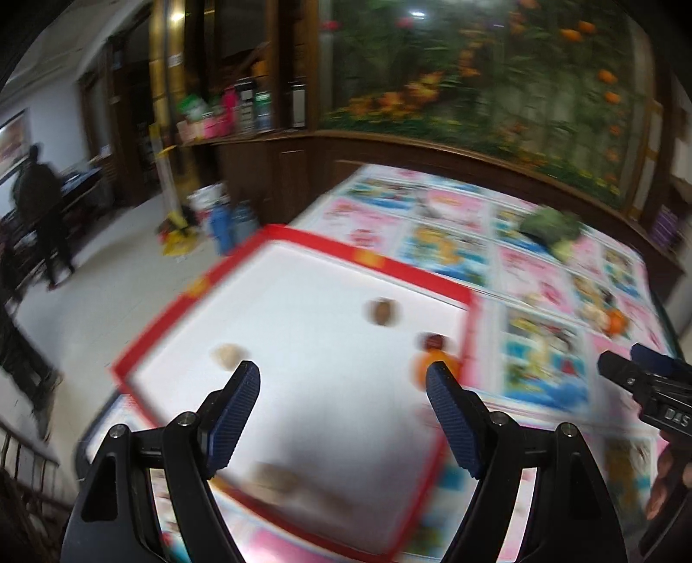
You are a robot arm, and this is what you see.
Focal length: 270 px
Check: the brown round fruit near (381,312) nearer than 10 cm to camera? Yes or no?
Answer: no
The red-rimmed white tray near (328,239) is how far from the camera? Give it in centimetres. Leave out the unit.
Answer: 29.6
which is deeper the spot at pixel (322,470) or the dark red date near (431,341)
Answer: dark red date near (431,341)
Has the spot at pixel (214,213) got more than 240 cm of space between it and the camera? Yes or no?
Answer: no
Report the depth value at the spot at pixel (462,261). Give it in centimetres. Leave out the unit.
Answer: 33.2
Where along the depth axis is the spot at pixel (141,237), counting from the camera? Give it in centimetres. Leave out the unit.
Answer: 185.0
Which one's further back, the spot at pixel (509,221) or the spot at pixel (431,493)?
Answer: spot at pixel (509,221)
